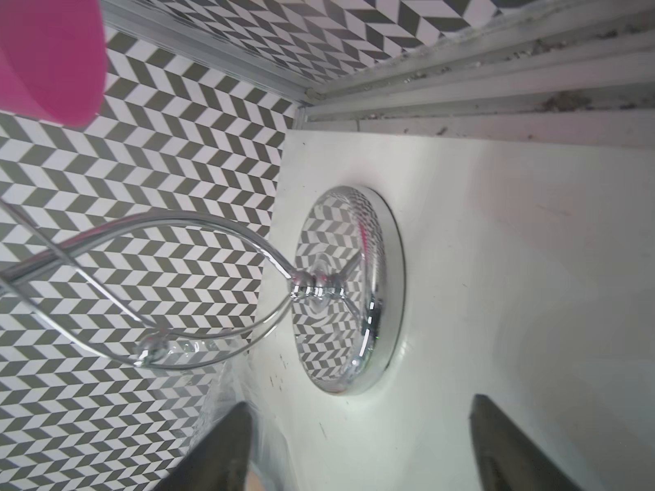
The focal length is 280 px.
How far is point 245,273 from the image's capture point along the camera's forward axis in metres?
0.585

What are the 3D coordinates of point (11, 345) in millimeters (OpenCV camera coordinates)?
(-517, 153, 443)

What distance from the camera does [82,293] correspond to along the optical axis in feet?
1.511

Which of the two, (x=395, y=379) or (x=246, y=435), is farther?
(x=395, y=379)

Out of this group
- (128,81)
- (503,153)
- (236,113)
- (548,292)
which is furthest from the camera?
(236,113)

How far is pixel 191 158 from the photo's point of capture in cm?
45.7

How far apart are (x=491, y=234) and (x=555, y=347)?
5.2cm

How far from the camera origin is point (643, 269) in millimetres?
85

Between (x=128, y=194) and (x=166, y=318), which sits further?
(x=166, y=318)

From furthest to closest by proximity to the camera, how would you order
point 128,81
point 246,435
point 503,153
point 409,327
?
1. point 128,81
2. point 409,327
3. point 503,153
4. point 246,435

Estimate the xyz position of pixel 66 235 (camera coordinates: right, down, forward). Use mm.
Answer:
(-395, -14, 412)

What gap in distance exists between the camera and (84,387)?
51.7cm

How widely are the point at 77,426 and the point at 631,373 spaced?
2.623ft

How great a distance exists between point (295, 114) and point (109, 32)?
0.271m

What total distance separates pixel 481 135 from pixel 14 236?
23.27 inches

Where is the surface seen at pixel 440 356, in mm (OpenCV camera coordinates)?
(61, 56, 148)

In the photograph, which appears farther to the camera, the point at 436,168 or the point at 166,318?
the point at 166,318

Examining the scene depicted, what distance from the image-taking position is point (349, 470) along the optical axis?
207mm

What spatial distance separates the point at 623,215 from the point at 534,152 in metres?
0.044

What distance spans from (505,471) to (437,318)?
0.273 ft

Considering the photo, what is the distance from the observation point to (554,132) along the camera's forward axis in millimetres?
122

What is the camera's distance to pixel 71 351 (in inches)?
19.18

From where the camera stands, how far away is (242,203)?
52.4 cm
